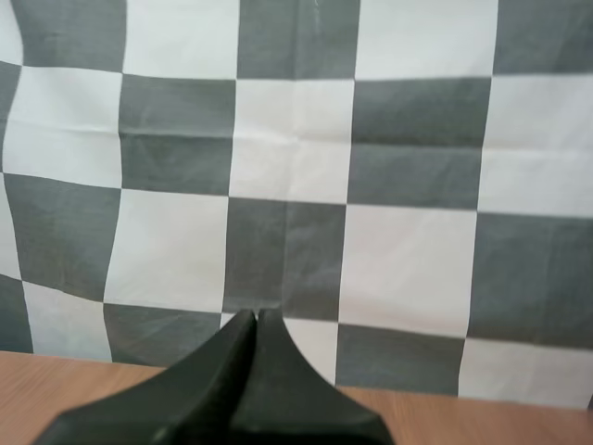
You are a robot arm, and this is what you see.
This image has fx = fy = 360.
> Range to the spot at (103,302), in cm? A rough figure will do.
It's roughly 48 cm from the lens.
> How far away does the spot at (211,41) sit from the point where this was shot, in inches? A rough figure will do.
18 in.
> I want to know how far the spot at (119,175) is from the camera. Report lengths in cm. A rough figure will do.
Looks like 49 cm.
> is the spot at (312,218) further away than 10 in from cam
Yes
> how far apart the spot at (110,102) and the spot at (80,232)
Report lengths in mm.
I'd say 182 mm.
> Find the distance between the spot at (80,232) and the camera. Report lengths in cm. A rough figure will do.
Estimated at 49 cm.
